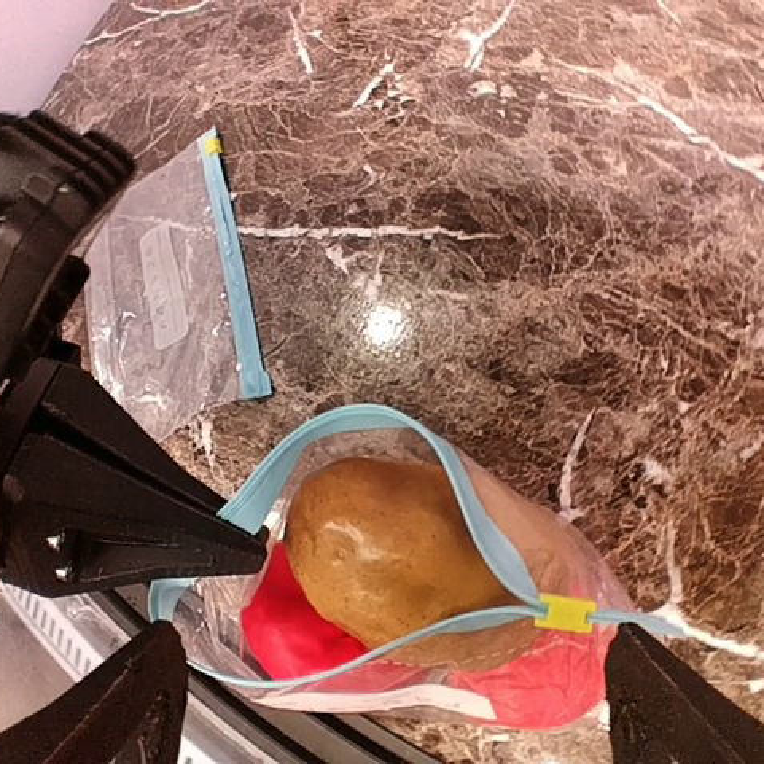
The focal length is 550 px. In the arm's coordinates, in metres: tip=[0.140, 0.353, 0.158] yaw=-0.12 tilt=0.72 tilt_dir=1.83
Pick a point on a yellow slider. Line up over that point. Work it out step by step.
Yellow slider: pixel (565, 611)
Spot straight below the gripper: (446, 615)
Offset right in the image ≈ 0.030 m
Offset up in the image ≈ 0.000 m
Image right, in the arm's axes = (cos(yaw), sin(yaw)) = (cos(-0.12), sin(-0.12)) = (0.993, -0.120)
Image up, in the arm's axes = (-sin(yaw), cos(yaw)) = (0.120, 0.993)
Move = offset right * image right + offset up * image up = 0.030 * (0.993, -0.120) + 0.000 * (0.120, 0.993) = (0.030, -0.004) m
New position = tip + move = (0.140, 0.353) + (0.030, -0.004) = (0.170, 0.349) m
Length of the move = sqrt(0.030^2 + (-0.004)^2) = 0.030 m
Lined up before the move (within 0.02 m)? 0.030 >= 0.02, so no
